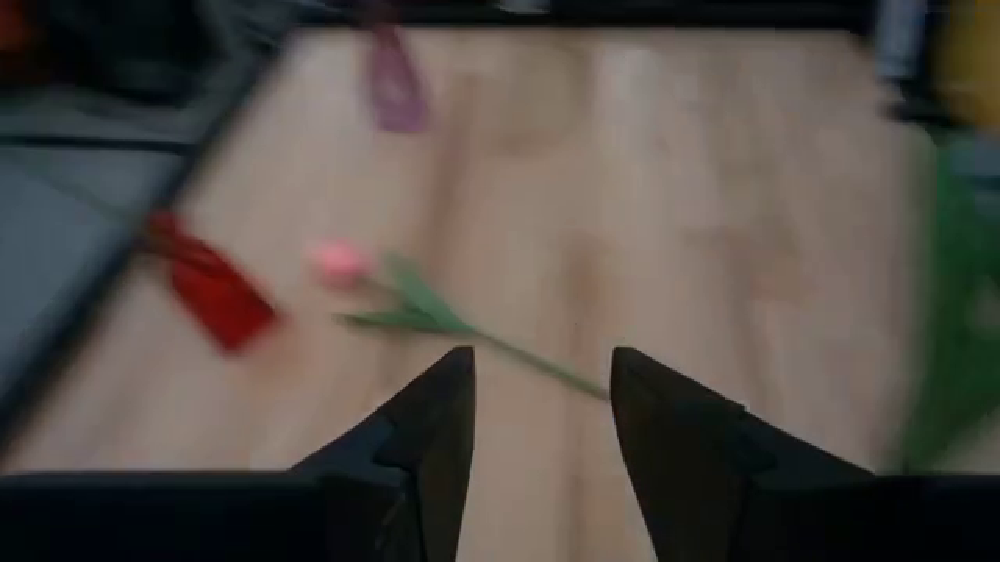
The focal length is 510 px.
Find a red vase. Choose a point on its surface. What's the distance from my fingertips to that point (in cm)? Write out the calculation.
Where the fingertips would meet: pixel (550, 373), depth ≈ 11.0 cm
Red vase: pixel (211, 289), depth ≈ 36.0 cm
Forward = object depth - fingertip depth = 36.0 - 11.0 = 25.0 cm
Right of the fingertips ≈ -21.9 cm
Down from the fingertips ≈ -1.6 cm
Distance = sqrt(forward^2 + right^2 + down^2) = sqrt(25.0^2 + (-21.9)^2 + (-1.6)^2) = 33.3 cm
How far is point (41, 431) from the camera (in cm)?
35.9
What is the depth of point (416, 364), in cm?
37.6
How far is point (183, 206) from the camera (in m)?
0.492
